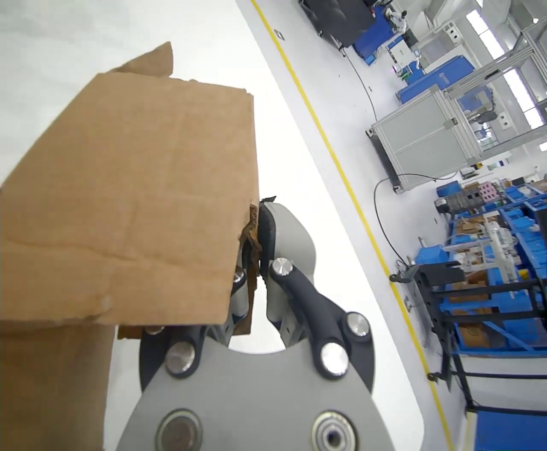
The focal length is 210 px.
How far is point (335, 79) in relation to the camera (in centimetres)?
275.9

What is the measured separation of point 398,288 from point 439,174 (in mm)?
1533

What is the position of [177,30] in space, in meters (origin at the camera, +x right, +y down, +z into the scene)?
(-0.119, -0.266, 0.277)

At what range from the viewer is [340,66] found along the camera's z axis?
3.164 metres

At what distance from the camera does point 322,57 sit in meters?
2.755

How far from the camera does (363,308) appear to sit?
12.76 inches

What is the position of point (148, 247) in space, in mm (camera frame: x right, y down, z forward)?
(-34, 9, 62)

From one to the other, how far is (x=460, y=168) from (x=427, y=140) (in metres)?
0.483

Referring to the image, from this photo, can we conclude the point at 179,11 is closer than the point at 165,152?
No

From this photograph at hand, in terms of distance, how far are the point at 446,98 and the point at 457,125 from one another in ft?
1.076

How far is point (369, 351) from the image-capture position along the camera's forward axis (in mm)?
63

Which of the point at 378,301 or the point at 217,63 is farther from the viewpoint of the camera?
the point at 378,301

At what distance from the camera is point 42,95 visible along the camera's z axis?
0.164 metres

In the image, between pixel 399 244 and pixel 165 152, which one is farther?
pixel 399 244

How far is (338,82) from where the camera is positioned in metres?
2.779

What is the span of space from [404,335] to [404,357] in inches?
6.95

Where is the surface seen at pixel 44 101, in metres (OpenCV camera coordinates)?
(-0.186, -0.100, 0.163)

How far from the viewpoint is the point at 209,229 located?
0.067 metres

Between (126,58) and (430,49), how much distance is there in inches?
327.52

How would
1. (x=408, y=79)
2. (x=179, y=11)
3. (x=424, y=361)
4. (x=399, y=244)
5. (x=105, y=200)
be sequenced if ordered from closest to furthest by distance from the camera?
1. (x=105, y=200)
2. (x=179, y=11)
3. (x=424, y=361)
4. (x=399, y=244)
5. (x=408, y=79)

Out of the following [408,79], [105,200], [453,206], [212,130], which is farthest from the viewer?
[408,79]

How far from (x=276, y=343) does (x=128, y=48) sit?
14.62 inches

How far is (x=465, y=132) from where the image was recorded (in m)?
2.023
